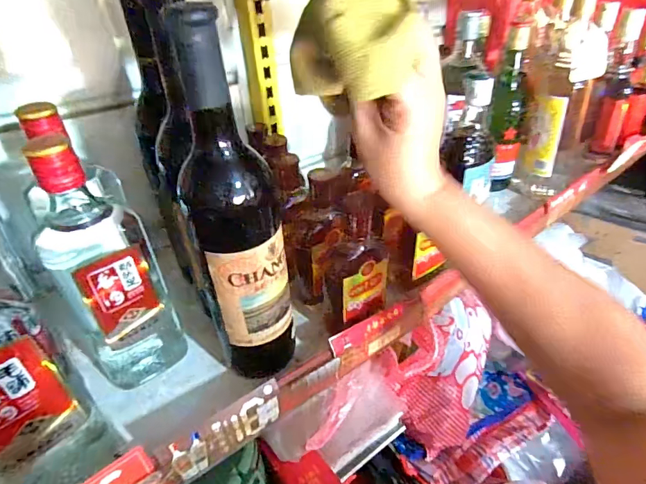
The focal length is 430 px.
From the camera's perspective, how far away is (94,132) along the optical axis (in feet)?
1.670

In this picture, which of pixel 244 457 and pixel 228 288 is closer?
pixel 228 288

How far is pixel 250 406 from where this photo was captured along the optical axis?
378 millimetres

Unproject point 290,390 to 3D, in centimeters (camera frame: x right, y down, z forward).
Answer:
(-3.0, 13.9, 40.4)

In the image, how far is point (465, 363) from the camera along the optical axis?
0.678 meters

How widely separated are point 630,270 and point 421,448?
0.626 metres

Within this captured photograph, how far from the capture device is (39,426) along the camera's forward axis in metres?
0.316

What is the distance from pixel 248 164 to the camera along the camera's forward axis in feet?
1.057

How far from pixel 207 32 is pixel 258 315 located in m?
0.219

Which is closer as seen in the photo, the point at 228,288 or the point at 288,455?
the point at 228,288

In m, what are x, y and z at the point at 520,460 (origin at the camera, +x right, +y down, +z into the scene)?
(0.450, 0.498, 0.934)

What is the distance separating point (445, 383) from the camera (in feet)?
2.133

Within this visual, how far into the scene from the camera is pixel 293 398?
40.6 centimetres

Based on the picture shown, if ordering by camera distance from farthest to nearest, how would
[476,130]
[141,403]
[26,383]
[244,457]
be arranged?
[476,130] > [244,457] > [141,403] > [26,383]

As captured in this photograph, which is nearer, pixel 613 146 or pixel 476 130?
pixel 476 130

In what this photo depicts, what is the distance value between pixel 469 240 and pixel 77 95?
443mm

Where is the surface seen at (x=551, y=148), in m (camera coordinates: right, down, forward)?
(0.335, -0.138, 0.598)

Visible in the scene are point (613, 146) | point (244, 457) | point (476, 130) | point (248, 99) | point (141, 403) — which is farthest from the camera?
point (613, 146)

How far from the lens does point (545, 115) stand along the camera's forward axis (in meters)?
0.588

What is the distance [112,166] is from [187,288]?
0.190 m

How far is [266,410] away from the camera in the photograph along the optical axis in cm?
38.9

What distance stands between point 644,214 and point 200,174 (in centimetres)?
97.3

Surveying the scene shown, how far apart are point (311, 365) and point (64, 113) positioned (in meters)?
0.376
